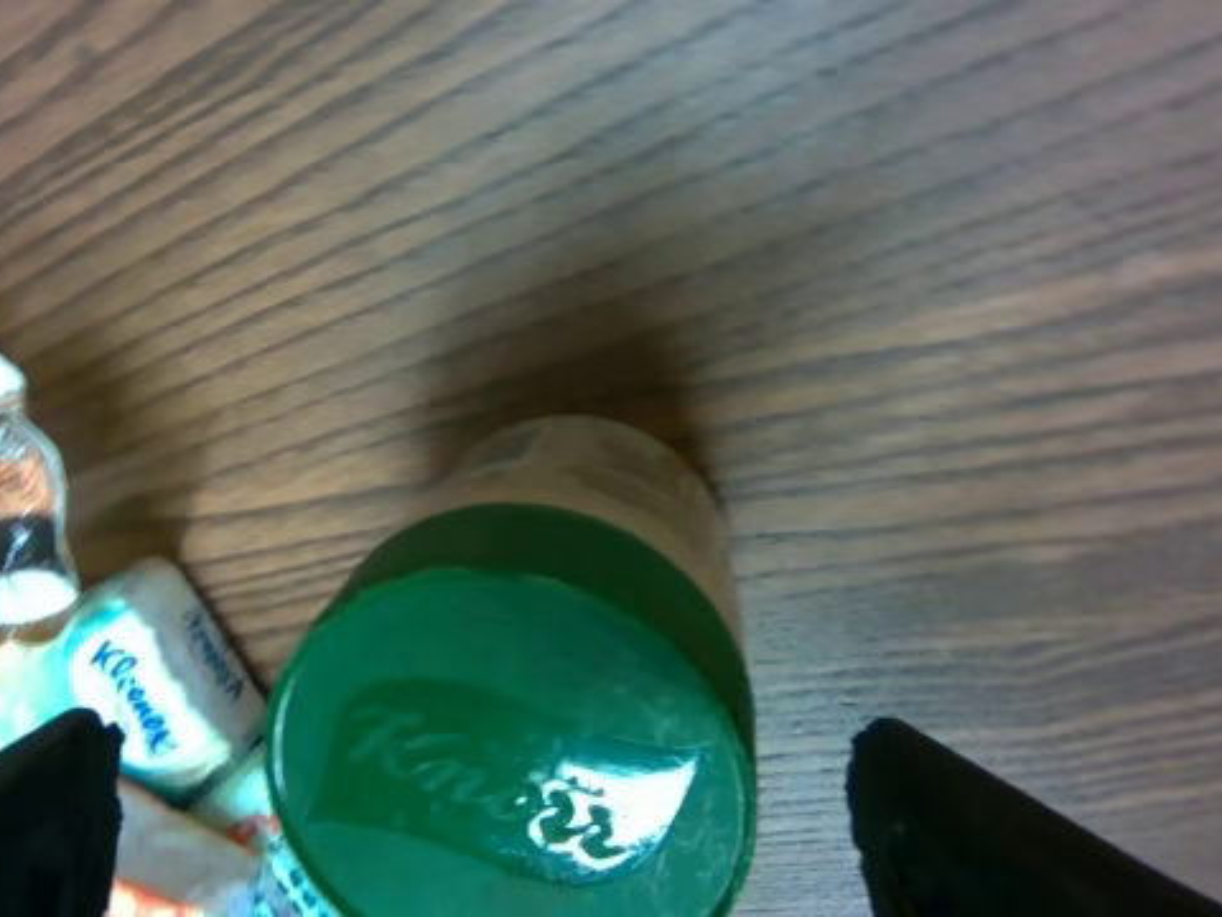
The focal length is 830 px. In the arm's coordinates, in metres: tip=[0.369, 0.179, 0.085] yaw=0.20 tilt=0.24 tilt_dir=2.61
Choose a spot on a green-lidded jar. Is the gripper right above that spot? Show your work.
Green-lidded jar: at (515, 709)
Spot straight below the gripper: (510, 734)
Error right in the image ≈ 0.001 m
Error up in the image ≈ 0.004 m
Image right, in the arm's axes = (cos(yaw), sin(yaw)) = (cos(0.20), sin(0.20)) = (0.980, 0.199)
Image up, in the arm's axes = (-sin(yaw), cos(yaw)) = (-0.199, 0.980)
Move = error right × image right + error up × image up = 0.001 × (0.980, 0.199) + 0.004 × (-0.199, 0.980) = (0.000, 0.004) m
Target = tip + move = (0.369, 0.179) + (0.000, 0.004) = (0.369, 0.183) m
Distance to move = √(0.000² + 0.004²) = 0.004 m
Lined up (within 0.02 m)? 0.004 < 0.02, so yes
